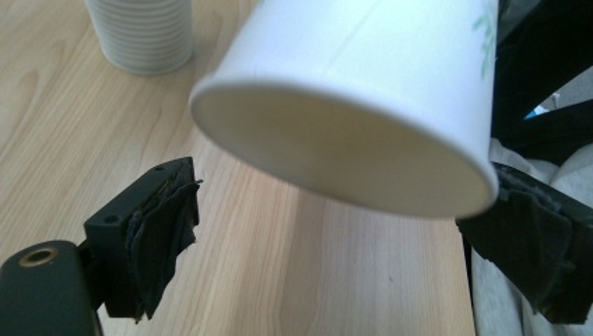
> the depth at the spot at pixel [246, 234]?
About 8.0 in
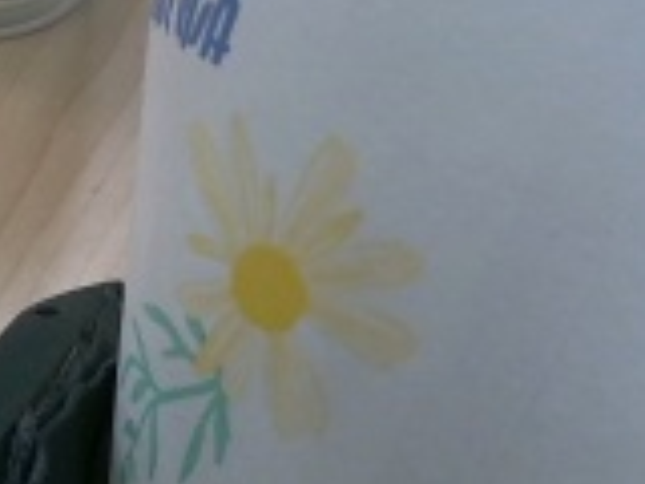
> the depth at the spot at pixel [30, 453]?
About 2.8 in
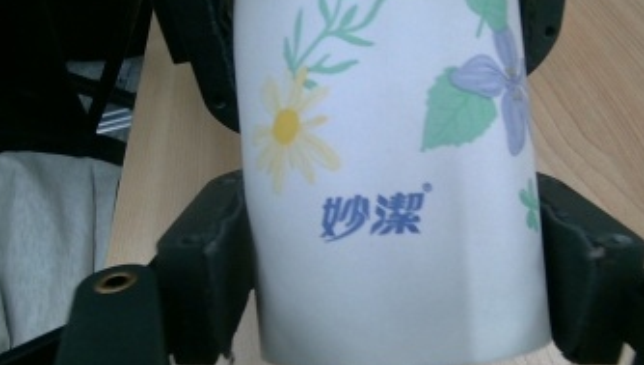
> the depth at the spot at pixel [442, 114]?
About 2.4 in
